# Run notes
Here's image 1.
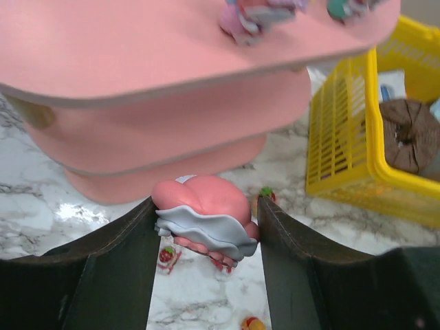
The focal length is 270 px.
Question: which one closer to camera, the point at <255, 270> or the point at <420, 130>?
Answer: point at <420, 130>

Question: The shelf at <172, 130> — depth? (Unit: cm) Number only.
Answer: 33.8

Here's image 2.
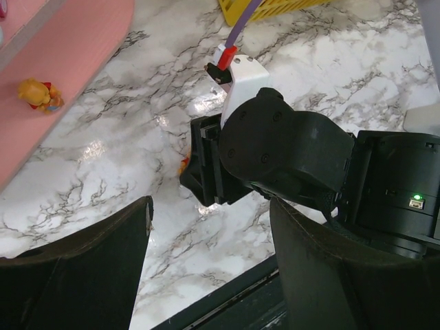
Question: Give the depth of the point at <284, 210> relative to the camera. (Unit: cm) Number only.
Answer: 11.6

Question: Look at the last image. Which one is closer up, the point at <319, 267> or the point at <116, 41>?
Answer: point at <319, 267>

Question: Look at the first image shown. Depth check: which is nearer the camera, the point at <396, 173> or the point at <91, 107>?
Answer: point at <91, 107>

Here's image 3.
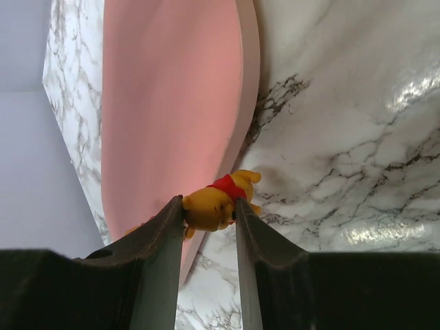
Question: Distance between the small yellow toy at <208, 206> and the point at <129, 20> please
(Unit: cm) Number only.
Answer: 16.8

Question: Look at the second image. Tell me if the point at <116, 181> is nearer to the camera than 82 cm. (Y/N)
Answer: Y

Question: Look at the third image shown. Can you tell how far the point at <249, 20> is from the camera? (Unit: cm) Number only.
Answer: 14.2

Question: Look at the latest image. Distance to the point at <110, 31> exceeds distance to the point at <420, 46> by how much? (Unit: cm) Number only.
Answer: 12.8

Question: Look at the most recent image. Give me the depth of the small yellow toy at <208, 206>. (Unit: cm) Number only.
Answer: 13.7

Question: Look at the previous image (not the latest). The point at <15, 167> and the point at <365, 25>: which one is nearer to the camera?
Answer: point at <15, 167>

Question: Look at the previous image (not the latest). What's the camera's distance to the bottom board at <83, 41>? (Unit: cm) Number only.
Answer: 31.5

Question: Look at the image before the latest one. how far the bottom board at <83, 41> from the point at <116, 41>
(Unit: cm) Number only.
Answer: 3.9

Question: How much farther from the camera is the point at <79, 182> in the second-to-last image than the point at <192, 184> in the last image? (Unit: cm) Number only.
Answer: 13.4

